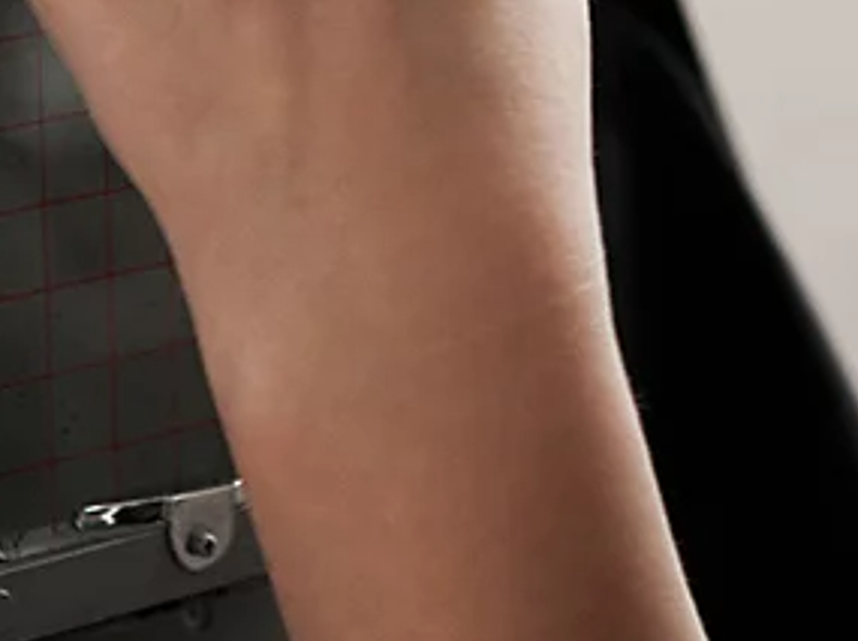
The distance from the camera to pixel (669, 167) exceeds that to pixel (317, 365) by 249 mm.
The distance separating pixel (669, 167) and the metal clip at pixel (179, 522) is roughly 155 mm.
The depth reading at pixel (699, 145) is 888 mm.
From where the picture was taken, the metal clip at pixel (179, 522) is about 785 mm away.
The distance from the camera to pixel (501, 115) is 640 mm.
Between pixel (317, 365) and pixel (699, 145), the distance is 262 mm.
